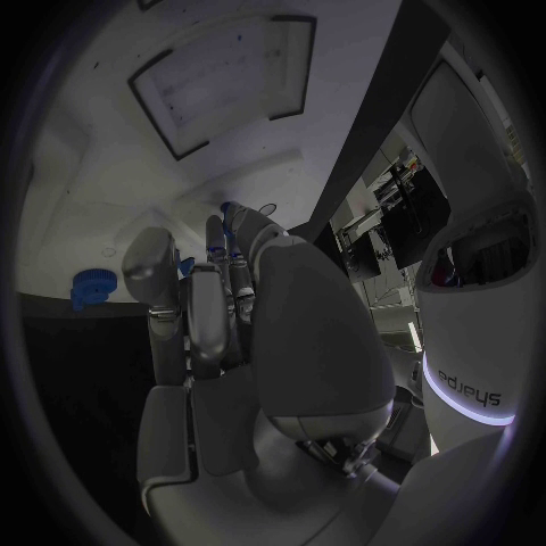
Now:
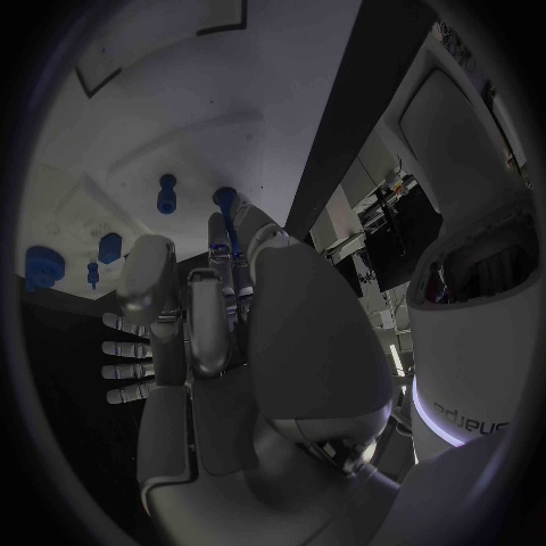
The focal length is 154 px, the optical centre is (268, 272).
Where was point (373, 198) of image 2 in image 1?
[388, 175]
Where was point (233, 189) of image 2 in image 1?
[274, 204]
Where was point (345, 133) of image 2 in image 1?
[362, 147]
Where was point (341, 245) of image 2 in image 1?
[358, 222]
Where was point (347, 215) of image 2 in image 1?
[363, 194]
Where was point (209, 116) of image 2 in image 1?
[262, 158]
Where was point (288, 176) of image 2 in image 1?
[315, 186]
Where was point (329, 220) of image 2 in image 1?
[344, 199]
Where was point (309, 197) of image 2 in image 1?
[331, 196]
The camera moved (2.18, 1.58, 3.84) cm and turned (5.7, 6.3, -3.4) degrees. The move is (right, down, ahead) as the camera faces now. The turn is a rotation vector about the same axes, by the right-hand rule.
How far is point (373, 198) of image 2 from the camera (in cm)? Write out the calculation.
Match in image 1: (388, 175)
Lens distortion: too large to triangulate
Depth by eye: about 89.4 cm
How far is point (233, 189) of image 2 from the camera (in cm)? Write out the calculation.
Match in image 1: (274, 204)
Lens distortion: too large to triangulate
Depth by eye: about 12.6 cm
